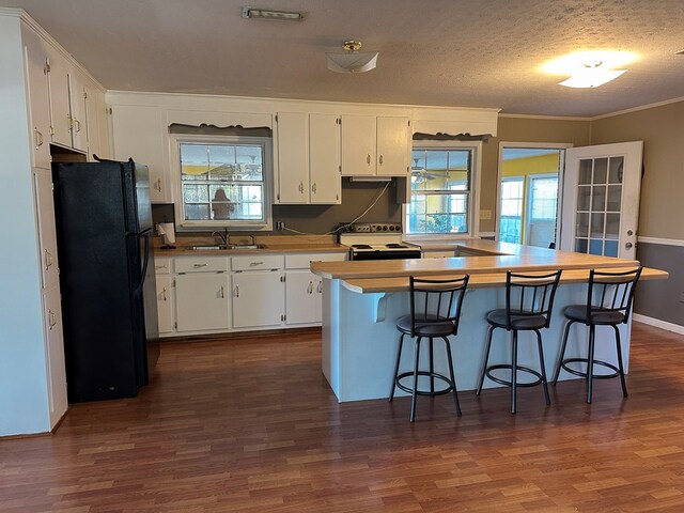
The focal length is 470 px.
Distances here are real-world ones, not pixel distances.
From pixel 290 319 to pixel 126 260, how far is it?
1889 millimetres

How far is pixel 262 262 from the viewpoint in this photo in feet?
14.7

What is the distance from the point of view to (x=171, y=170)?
175 inches

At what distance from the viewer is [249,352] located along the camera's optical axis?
4152 mm

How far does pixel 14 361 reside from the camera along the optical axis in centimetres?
263

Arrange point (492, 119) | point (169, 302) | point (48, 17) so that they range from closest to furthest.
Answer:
point (48, 17), point (169, 302), point (492, 119)

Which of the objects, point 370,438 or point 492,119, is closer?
point 370,438

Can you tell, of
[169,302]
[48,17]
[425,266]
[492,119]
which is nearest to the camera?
[48,17]

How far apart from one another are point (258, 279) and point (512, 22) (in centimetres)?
299

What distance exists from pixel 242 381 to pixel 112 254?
127 cm

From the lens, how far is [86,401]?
3105mm

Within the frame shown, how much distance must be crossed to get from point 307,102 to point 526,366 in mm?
3091

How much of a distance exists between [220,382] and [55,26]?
8.06 ft

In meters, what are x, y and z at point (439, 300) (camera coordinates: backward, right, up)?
(-2.87, 0.59, -0.27)

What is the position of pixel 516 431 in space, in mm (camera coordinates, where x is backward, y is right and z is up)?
(-2719, 1008, -1008)

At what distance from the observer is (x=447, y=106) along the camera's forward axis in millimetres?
4934

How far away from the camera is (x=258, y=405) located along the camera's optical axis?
3061mm

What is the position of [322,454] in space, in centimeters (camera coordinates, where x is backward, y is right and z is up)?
(-246, -10, -104)

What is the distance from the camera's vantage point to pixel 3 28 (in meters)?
2.42

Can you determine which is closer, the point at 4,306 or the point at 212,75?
the point at 4,306

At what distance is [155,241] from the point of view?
4691 mm

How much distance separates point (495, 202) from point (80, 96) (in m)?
4.28
